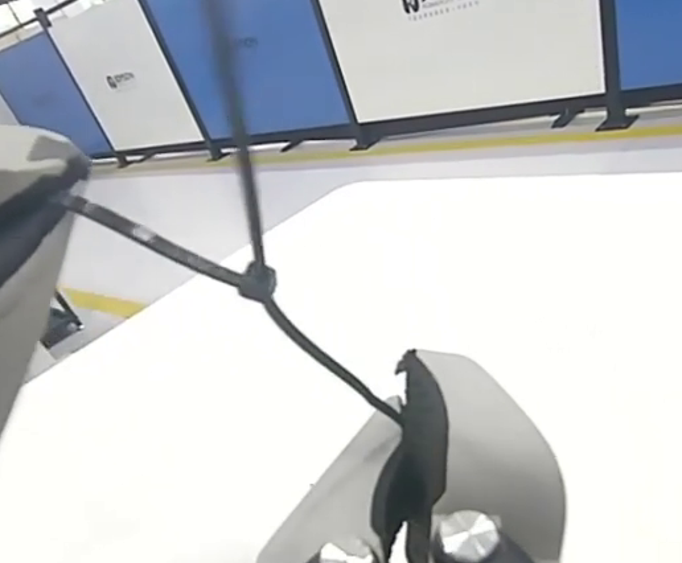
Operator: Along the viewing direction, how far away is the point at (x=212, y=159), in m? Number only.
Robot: 3.89
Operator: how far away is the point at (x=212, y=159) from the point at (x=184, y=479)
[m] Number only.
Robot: 3.69
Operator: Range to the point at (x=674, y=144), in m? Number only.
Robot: 1.99
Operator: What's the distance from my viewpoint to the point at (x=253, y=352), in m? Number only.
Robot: 0.44
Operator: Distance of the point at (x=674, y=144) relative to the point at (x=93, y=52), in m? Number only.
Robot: 3.49
